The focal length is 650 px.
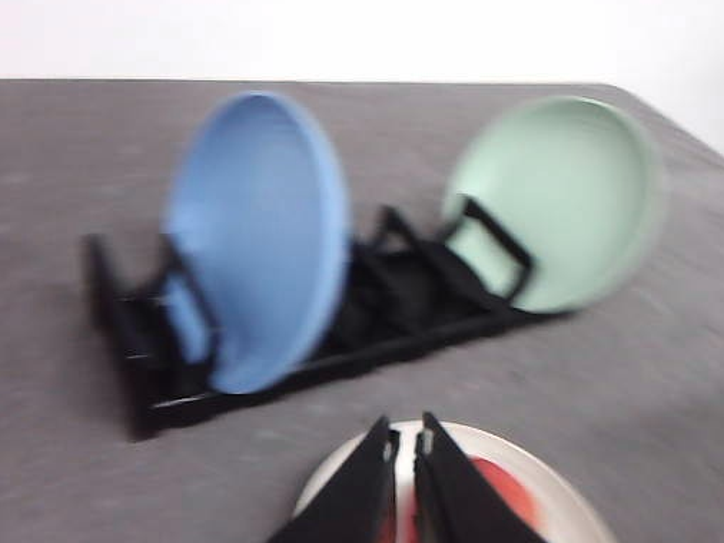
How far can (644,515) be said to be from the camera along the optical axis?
1.499ft

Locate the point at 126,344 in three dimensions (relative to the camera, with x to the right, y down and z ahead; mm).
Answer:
(-136, 42, 389)

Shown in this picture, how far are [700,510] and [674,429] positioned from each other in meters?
0.07

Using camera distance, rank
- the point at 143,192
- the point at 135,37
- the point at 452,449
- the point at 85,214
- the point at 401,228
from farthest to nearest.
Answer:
1. the point at 135,37
2. the point at 143,192
3. the point at 85,214
4. the point at 401,228
5. the point at 452,449

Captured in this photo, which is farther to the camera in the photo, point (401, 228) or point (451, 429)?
point (401, 228)

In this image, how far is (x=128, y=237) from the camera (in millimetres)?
577

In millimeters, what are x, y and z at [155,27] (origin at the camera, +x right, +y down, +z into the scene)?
(-233, -276, 761)

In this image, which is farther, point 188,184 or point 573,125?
point 573,125

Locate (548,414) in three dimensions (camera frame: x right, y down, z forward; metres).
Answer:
(0.150, 0.115, 0.513)

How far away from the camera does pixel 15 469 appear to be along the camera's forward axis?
0.40 m

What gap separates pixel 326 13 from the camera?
0.83 m

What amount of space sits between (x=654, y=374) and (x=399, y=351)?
0.24 meters

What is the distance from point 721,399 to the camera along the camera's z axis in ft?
1.86

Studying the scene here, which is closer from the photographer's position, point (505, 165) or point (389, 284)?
point (389, 284)

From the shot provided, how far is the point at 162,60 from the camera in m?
0.79

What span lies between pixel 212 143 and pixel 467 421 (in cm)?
28.2

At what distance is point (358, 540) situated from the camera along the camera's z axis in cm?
8.1

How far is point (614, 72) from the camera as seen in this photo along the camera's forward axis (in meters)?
1.12

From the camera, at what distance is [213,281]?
49.7 centimetres

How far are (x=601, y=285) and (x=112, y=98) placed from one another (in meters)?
0.56

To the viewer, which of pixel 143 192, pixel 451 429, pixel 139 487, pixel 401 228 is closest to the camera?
pixel 139 487

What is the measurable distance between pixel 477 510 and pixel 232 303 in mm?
407

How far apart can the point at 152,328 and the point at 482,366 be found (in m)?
0.26
